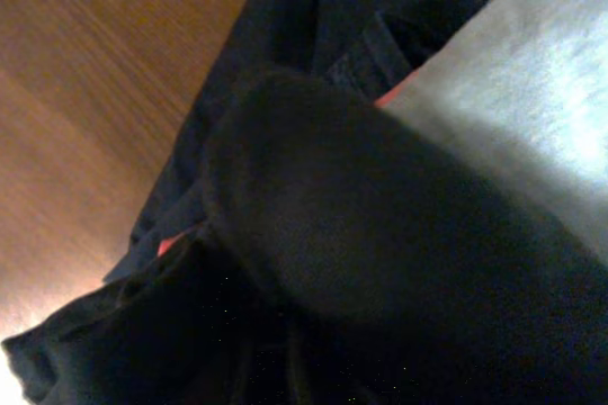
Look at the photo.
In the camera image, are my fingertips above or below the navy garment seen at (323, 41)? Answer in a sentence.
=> The fingertips appear below the navy garment seen at (323, 41) in the camera image.
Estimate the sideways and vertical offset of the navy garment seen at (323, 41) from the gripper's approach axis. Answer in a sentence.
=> In gripper coordinates, pointing the fingers straight at the navy garment seen at (323, 41) calls for a shift of 3 centimeters right and 6 centimeters up.
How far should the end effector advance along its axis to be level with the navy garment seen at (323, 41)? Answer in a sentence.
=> Ignoring sideways offset, the navy garment seen at (323, 41) is ahead of the fingertips along the gripper's pointing direction by 14 centimeters.
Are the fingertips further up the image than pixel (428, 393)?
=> Yes.
